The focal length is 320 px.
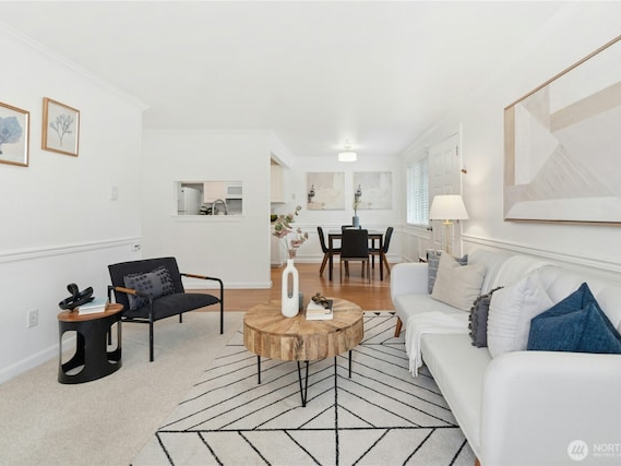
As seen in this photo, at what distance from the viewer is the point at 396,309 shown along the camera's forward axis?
2.73 metres

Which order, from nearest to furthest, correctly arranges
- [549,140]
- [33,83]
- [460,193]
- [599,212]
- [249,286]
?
[599,212], [549,140], [33,83], [460,193], [249,286]

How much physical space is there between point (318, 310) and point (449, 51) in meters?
2.26

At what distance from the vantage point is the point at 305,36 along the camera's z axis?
7.67ft

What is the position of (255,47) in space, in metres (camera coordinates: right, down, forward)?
(-0.42, -1.45, 2.51)

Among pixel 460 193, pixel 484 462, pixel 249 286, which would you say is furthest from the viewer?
pixel 249 286

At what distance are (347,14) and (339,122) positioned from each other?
254 centimetres

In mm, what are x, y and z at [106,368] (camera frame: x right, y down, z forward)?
(-1455, 967, 2327)

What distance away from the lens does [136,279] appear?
2.85 metres

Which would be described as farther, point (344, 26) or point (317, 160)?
point (317, 160)

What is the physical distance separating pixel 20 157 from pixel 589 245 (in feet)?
12.6

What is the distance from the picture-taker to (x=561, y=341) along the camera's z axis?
1.24 meters

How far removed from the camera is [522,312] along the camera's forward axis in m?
1.47

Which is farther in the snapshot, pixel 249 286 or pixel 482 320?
pixel 249 286

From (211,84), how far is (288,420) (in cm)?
306

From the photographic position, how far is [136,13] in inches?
83.1

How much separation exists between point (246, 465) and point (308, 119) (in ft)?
13.2

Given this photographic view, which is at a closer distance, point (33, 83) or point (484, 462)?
point (484, 462)

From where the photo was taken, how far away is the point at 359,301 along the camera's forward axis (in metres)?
4.24

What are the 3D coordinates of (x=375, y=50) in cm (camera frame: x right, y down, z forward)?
(52, -144, 252)

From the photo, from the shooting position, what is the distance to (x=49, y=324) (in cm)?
265

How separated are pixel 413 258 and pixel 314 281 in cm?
201

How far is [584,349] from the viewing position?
119 centimetres
